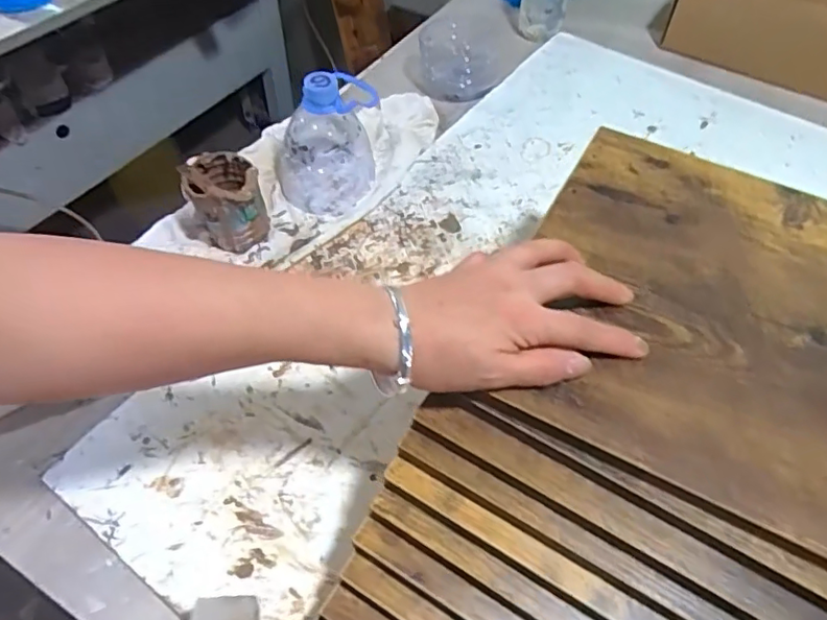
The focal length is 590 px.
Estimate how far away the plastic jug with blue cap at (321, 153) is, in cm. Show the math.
Endpoints: (326, 70), (326, 216)
True span ≈ 14.5 cm
Span in pixels = 216 - 70 = 146 px
Distance from the camera = focal length × true span / span in pixels = 590 × 14.5 / 146 = 58.6 cm
